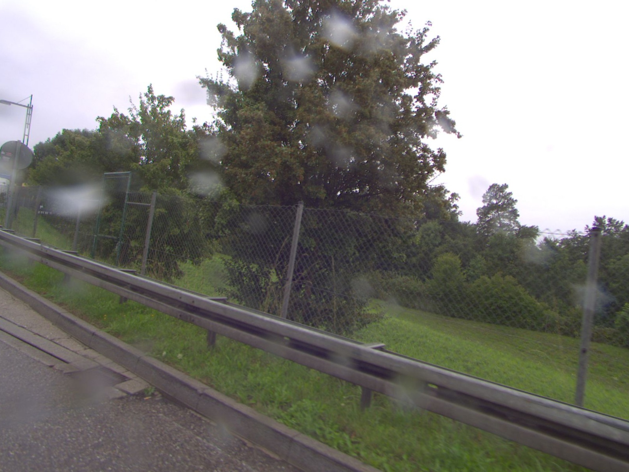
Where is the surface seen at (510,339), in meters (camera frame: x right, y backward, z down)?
(17.69, -34.50, 8.99)

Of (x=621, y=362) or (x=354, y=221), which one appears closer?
(x=354, y=221)

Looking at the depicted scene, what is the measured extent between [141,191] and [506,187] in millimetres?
59856

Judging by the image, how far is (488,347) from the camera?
31.4 metres

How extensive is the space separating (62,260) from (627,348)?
40.5m

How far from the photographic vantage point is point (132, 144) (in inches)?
781

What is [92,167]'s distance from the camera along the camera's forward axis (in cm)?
2005

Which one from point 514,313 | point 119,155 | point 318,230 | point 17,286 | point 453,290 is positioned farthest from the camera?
point 453,290

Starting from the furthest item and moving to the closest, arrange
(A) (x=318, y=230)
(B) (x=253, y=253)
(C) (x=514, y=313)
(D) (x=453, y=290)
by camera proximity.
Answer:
(D) (x=453, y=290) > (C) (x=514, y=313) > (B) (x=253, y=253) > (A) (x=318, y=230)

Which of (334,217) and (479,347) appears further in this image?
(479,347)

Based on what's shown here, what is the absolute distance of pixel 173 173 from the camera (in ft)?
76.3

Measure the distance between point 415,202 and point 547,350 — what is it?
98.2 feet

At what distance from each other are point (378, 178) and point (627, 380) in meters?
30.4

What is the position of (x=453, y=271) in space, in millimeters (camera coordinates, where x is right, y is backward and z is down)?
(14515, -40134, 3530)

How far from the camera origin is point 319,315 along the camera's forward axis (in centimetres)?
998

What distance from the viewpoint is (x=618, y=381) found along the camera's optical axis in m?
28.2

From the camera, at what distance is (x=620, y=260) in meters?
57.2

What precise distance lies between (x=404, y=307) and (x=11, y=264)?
38.6 m

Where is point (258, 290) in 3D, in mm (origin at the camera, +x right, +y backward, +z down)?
(-1717, -11988, 1636)

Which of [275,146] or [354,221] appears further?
[354,221]

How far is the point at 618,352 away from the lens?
31.1m

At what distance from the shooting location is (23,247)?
293 inches

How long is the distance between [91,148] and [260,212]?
12.4 m
